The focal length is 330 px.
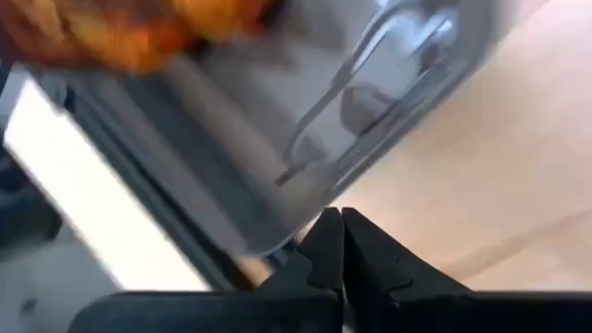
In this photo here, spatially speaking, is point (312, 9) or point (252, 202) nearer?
point (312, 9)

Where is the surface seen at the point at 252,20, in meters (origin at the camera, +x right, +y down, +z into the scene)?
(-0.022, -0.075, 0.172)

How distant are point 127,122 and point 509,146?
238 millimetres

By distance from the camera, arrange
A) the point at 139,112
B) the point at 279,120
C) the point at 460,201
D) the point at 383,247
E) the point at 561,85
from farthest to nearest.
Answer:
the point at 139,112
the point at 279,120
the point at 460,201
the point at 561,85
the point at 383,247

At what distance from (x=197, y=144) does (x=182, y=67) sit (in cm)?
5.3

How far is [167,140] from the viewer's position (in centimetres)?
23.2

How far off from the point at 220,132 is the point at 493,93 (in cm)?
16.3

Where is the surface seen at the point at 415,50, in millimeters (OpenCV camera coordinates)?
(62, -60, 170)

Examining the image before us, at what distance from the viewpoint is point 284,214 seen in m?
0.224

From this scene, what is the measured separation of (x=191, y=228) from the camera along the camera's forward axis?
243mm

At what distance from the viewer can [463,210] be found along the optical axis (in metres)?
0.180

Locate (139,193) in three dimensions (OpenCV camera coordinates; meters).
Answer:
(-0.115, 0.020, 0.247)

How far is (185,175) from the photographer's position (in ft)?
0.763

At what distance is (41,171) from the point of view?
0.315 metres

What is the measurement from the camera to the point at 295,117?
8.03 inches

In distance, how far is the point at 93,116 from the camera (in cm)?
24.7

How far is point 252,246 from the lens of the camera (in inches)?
8.82

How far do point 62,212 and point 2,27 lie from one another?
25.0cm

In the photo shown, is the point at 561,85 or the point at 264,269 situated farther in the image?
the point at 264,269

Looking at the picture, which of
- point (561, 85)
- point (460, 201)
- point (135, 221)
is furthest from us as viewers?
point (135, 221)

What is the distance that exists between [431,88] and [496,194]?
0.066 meters

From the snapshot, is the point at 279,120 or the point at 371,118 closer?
the point at 371,118

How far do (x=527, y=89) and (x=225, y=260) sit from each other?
208mm
